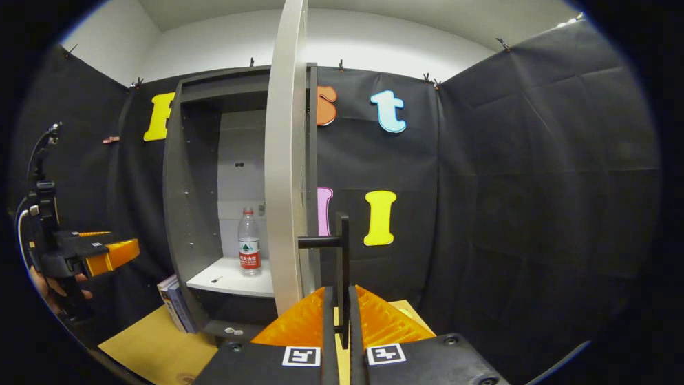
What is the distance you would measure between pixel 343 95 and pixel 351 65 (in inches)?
11.05

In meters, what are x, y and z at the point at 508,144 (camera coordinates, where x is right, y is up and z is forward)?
(0.600, 0.190, 0.614)

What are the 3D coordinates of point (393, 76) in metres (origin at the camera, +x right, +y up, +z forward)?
(0.285, 0.708, 1.027)

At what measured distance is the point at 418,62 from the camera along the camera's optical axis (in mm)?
1128

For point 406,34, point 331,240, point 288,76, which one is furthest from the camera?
point 406,34

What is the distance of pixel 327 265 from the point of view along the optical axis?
98.3 centimetres

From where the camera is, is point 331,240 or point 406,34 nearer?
point 331,240

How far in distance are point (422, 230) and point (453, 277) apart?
1.015ft

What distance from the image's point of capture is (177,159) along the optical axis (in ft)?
1.23

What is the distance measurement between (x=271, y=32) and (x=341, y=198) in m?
1.24

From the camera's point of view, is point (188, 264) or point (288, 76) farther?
point (188, 264)

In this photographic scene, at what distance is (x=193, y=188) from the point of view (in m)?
0.44

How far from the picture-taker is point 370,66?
3.453 feet

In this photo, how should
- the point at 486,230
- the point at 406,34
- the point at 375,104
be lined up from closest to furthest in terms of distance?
the point at 486,230 < the point at 375,104 < the point at 406,34

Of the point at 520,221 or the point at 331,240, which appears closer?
the point at 331,240

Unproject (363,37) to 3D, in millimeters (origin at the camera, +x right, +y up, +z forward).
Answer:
(159, 1183, 1145)

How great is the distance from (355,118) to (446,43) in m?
1.31

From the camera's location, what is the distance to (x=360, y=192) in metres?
0.99

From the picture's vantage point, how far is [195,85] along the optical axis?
1.162 ft

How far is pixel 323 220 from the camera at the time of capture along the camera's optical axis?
954 mm

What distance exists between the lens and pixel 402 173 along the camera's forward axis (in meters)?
1.01

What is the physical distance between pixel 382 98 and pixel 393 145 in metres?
0.28

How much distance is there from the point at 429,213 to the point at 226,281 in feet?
3.06
